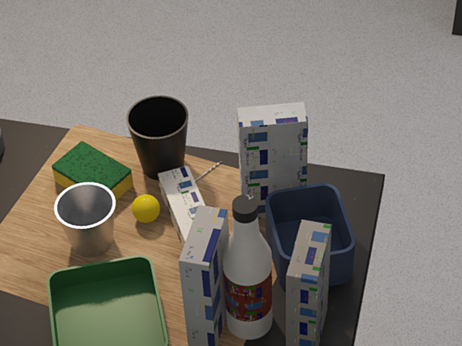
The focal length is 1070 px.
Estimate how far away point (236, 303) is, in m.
1.322
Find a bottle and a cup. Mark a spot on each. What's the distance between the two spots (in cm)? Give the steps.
Bottle: at (247, 273), depth: about 127.1 cm
Cup: at (86, 212), depth: about 149.2 cm
Gap across the image: about 23.1 cm
Depth gap = 149.2 - 127.1 = 22.1 cm
Total distance = sqrt(gap across the image^2 + depth gap^2) = sqrt(23.1^2 + 22.1^2) = 32.0 cm
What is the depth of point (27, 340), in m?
1.384
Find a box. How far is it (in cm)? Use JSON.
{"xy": [307, 285], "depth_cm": 122.6}
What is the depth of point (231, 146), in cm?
255.6
